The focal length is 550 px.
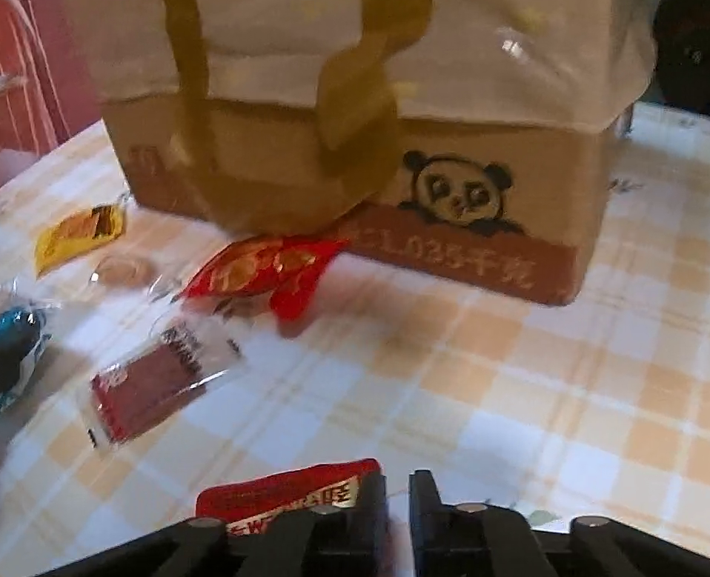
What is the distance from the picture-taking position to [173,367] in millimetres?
232

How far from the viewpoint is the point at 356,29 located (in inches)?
7.42

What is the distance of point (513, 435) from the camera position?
0.18 meters

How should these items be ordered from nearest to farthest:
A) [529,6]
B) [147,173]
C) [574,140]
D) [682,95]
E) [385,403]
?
[529,6] < [574,140] < [385,403] < [147,173] < [682,95]

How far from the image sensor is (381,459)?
0.18 metres

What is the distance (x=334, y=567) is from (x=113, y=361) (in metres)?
0.20

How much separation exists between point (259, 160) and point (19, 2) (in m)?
0.47

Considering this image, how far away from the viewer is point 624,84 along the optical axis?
18.0 cm

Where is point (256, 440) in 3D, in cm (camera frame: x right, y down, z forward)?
(-3.7, 5.6, 19.9)

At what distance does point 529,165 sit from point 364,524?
0.14 meters

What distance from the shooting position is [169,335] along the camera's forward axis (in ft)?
0.82

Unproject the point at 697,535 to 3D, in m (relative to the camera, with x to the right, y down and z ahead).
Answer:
(0.109, 0.076, 0.138)

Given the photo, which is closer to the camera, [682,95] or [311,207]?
[311,207]

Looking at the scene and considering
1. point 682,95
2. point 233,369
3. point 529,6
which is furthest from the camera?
point 682,95

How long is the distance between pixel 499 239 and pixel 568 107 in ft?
0.22

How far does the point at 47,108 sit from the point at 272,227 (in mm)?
467

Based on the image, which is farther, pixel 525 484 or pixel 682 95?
pixel 682 95

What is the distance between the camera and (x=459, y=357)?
214 millimetres

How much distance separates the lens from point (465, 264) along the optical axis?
0.24m

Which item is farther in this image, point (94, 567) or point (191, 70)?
point (191, 70)

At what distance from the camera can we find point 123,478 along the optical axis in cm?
19.3

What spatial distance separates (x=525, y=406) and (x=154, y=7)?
0.24 metres

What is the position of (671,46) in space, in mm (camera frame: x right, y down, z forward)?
(788, -649, 1155)
